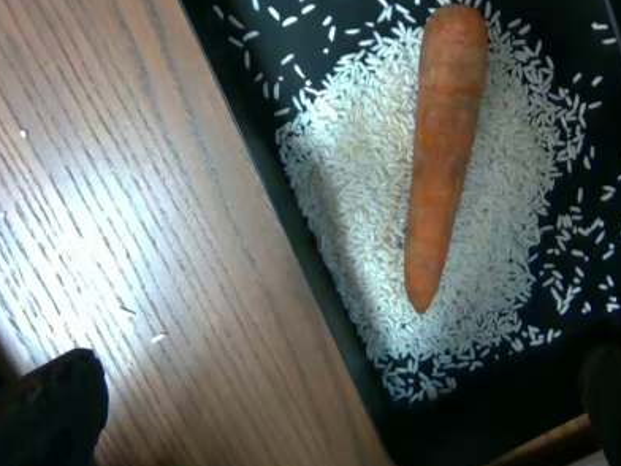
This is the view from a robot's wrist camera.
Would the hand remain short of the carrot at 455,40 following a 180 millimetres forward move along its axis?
No
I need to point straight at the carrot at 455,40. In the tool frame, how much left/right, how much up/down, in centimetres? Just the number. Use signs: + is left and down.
[-4.5, -3.7]
